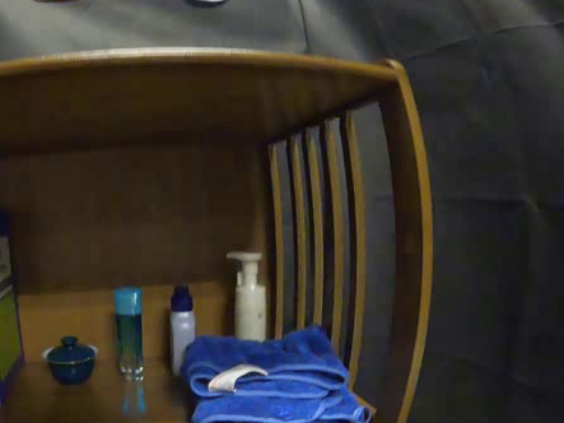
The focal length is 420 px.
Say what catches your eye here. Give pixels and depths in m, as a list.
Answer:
- small white bottle (180,326): 0.514 m
- folded blue towel (275,386): 0.371 m
- pump bottle (251,294): 0.574 m
- teal bottle (127,330): 0.492 m
- small blue lidded cup (71,358): 0.439 m

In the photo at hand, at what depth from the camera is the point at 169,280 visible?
2.020ft

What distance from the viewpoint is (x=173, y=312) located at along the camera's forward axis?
52.1 centimetres

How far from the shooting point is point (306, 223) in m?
0.590

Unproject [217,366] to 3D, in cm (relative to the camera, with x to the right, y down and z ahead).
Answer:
(-5.8, 17.8, 39.4)

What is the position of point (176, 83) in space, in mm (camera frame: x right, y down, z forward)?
(-81, -129, 342)

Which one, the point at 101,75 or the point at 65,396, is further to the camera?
the point at 65,396

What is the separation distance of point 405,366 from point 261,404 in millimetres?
142

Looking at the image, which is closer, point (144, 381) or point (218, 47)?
point (144, 381)

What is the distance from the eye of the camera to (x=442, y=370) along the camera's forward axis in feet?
2.933

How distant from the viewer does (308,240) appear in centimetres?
59.1

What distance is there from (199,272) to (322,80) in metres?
0.401

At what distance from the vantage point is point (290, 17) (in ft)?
4.177

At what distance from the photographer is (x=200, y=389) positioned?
0.366 metres

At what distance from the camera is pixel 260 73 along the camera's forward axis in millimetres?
338

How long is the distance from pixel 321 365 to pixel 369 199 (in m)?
0.646

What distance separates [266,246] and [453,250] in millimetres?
509

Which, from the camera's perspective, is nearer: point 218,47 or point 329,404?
point 329,404
